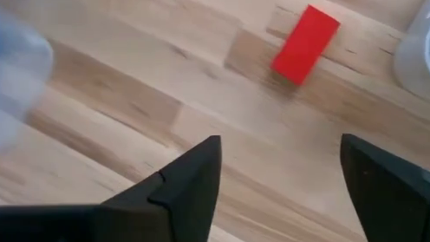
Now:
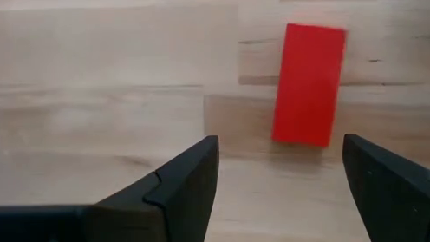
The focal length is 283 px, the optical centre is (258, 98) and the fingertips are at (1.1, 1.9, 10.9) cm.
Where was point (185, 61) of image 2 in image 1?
[237, 2]
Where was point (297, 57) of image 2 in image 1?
[305, 26]
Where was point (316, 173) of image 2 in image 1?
[286, 105]
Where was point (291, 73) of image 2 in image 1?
[298, 33]
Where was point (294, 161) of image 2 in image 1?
[276, 91]
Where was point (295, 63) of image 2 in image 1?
[302, 29]
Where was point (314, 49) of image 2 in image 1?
[317, 25]
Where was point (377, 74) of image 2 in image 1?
[347, 59]
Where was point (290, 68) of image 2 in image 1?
[299, 30]
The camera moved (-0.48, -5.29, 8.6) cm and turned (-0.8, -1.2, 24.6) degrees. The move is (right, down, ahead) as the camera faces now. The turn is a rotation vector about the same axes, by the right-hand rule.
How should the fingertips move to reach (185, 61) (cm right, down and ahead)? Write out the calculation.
In image 1: (237, 2)
Lens distortion: small
Without the rotation = (237, 2) rotated by (0.8, 1.2, -24.6) degrees = (204, 14)
Disparity in y = 14 - 61 = -47 px
Pixels from centre = 14 - 98 = -84 px
Depth = (focal length · move down - pixels from centre · move ahead) / disparity = (283 · (-5.29) - (-84) · 8.6) / (-47) = (-1497.07 - (-722.4)) / (-47) = -774.67 / (-47) = 16.5 cm
Right of the camera = (x - centre x) · depth / focal length = (185 - 258) · 16.5 / 283 = -4.3 cm
Down from the camera = (y - centre y) · depth / focal length = (61 - 98) · 16.5 / 283 = -2.2 cm
Offset = (right, down, depth) - fingertips = (-4.3, -2.2, 16.5) - (1.1, 1.9, 10.9) = (-5.4, -4.1, 5.6) cm
Would the fingertips close on that exact spot? no
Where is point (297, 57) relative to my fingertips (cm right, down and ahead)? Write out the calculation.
In image 1: (305, 26)
Lens distortion: small
Without the rotation = (305, 26) rotated by (0.8, 1.2, -24.6) degrees = (276, 7)
Disparity in y = 7 - 57 = -50 px
Pixels from centre = 7 - 98 = -91 px
Depth = (focal length · move down - pixels from centre · move ahead) / disparity = (283 · (-5.29) - (-91) · 8.6) / (-50) = (-1497.07 - (-782.6)) / (-50) = -714.47 / (-50) = 14.3 cm
Right of the camera = (x - centre x) · depth / focal length = (297 - 258) · 14.3 / 283 = 2.0 cm
Down from the camera = (y - centre y) · depth / focal length = (57 - 98) · 14.3 / 283 = -2.1 cm
Offset = (right, down, depth) - fingertips = (2.0, -2.1, 14.3) - (1.1, 1.9, 10.9) = (0.9, -4.0, 3.4) cm
Would the fingertips close on that exact spot? no
